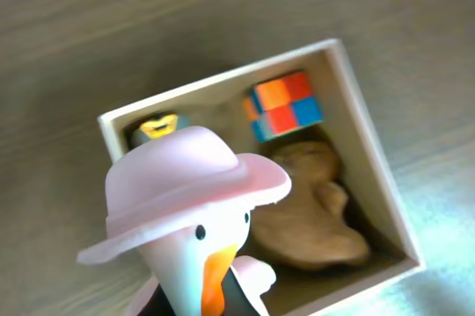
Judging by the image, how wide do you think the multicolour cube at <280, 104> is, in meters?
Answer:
around 0.065 m
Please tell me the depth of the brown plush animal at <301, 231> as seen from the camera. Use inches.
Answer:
around 9.1 in
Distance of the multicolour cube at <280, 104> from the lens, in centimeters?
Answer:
around 26.2 cm
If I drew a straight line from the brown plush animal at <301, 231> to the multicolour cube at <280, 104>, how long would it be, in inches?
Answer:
around 4.5 in
